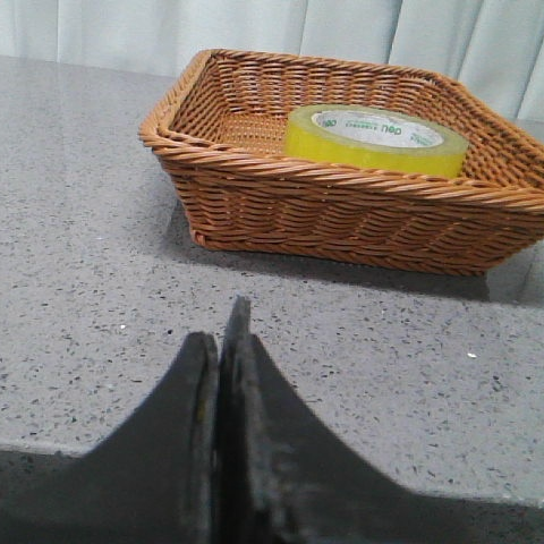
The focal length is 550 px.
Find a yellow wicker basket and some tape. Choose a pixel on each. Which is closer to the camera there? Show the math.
Yellow wicker basket: pixel (251, 197), depth ≈ 28.2 cm
Tape: pixel (333, 141), depth ≈ 31.4 cm
Comparison: 28.2 < 31.4
Closer to the camera: yellow wicker basket
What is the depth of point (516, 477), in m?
0.194
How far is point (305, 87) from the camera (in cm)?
56.2
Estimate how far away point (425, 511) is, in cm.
5.6
